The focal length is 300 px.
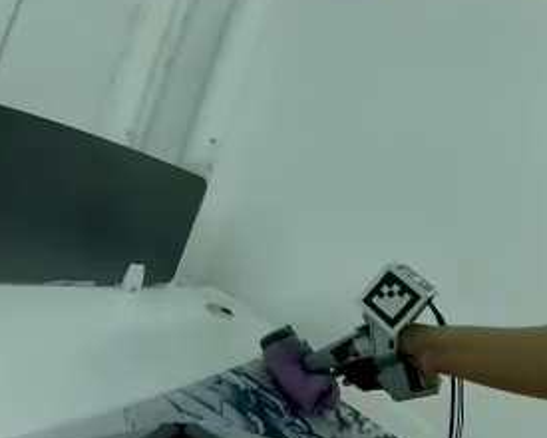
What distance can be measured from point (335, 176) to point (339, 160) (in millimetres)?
37

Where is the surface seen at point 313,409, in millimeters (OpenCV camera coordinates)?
(70, 260, 380)

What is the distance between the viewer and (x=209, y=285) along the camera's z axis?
782 millimetres

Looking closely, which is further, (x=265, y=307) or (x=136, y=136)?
(x=265, y=307)

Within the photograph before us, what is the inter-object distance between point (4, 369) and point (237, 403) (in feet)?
0.896

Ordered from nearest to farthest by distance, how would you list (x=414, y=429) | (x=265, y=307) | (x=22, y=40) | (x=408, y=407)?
(x=22, y=40)
(x=414, y=429)
(x=408, y=407)
(x=265, y=307)

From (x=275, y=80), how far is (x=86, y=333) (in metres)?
0.726

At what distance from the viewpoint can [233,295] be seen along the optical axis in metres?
0.758

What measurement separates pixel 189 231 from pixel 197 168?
139 millimetres

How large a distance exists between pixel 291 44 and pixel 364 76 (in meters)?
0.207

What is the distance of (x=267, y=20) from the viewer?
693 mm

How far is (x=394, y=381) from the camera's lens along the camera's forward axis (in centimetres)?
34.6

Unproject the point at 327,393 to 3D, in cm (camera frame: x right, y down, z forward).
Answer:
(8.7, 23.6, 38.7)

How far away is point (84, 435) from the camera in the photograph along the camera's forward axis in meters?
0.170

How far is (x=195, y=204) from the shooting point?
595 millimetres

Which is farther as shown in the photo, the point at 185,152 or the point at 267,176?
the point at 267,176

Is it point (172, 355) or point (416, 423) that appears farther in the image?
point (416, 423)

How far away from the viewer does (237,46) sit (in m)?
0.652

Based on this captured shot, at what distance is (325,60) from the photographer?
0.740 metres

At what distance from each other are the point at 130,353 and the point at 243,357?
0.202 metres

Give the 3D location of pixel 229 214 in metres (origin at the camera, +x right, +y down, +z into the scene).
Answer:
(-0.112, -0.015, 0.790)

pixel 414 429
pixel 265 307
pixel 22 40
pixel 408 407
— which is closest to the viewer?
pixel 22 40

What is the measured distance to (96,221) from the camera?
419mm
